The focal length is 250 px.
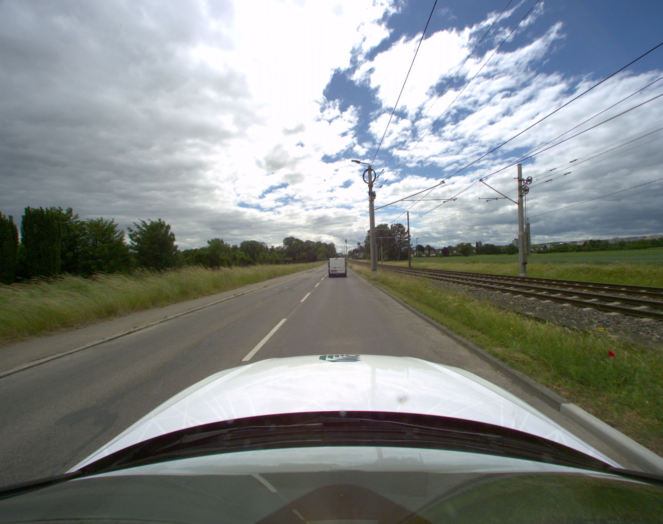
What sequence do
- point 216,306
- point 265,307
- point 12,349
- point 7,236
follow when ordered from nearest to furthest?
1. point 12,349
2. point 265,307
3. point 216,306
4. point 7,236

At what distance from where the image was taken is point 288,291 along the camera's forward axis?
14524mm

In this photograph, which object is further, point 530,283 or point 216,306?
point 530,283

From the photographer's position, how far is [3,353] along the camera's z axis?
186 inches

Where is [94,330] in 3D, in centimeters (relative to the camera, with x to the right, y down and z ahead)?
(-628, 180, 645)

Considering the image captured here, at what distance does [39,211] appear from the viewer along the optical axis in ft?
39.4

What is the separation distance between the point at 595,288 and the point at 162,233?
24.1 metres

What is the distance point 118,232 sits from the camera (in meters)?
16.1

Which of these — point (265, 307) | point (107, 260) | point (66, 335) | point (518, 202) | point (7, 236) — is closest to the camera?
point (66, 335)

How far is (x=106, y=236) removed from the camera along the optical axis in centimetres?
1571

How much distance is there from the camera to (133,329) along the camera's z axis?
6440 mm

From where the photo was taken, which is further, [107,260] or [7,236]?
[107,260]

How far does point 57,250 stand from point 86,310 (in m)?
8.58

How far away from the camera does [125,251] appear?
1631 cm

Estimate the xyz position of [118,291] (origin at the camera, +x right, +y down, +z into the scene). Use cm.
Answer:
(-837, 118, 952)

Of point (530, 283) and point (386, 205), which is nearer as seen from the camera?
point (530, 283)

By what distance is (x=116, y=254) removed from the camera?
15.6m

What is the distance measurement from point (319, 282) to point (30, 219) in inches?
627

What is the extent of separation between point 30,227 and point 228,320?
42.3 feet

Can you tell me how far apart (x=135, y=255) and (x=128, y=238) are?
4.97ft

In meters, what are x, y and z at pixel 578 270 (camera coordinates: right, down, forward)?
(16.12, 0.64, 16.52)

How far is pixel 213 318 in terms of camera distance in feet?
24.6

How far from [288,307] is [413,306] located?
167 inches
